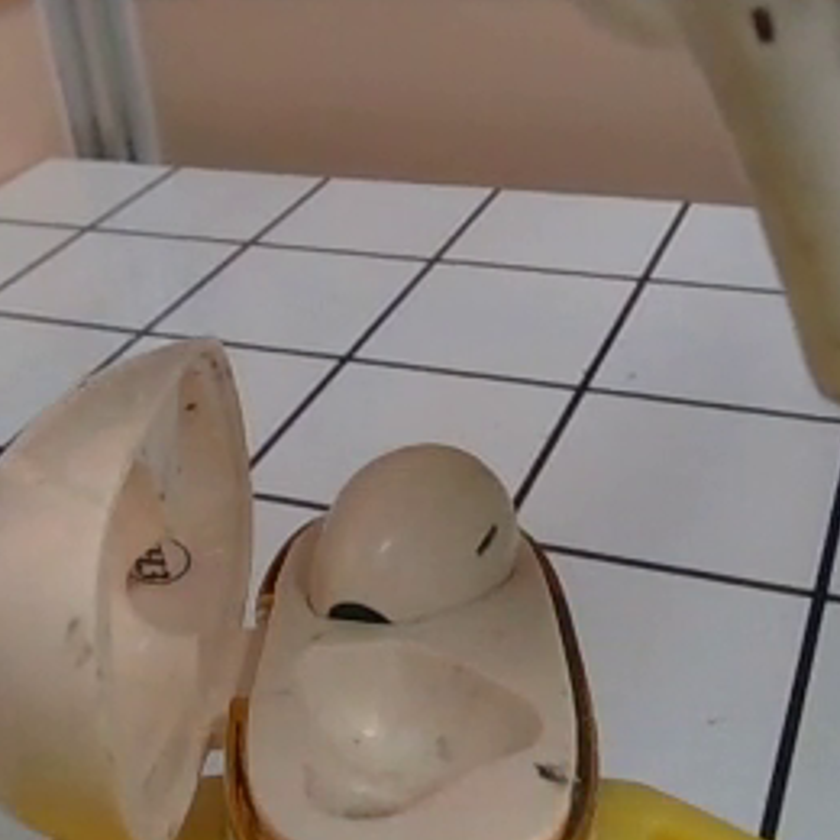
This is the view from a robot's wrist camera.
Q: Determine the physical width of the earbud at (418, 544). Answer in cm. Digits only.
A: 1.4
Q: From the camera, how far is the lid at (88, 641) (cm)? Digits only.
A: 6.5
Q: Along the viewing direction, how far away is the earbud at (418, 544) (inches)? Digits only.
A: 3.5
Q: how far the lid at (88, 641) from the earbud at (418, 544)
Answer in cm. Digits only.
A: 2.9
